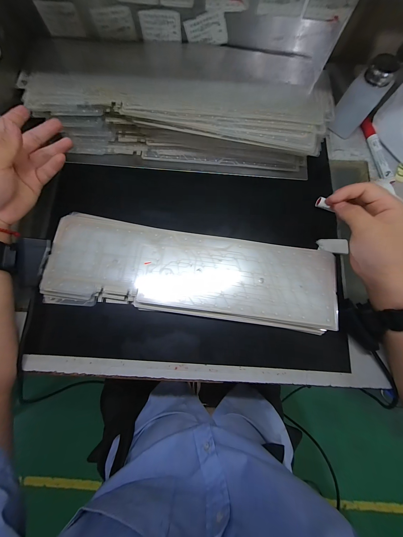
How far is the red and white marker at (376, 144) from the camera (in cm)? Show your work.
Edge pixels: (364, 119), (387, 178)
Real size across the line of sight ≈ 11.5 cm
Size in the image = √((387 - 364)² + (178 - 119)²) = 63 px
Focal length ≈ 210 px
Distance = focal length × real size / size in the image = 210 × 11.5 / 63 = 38.3 cm
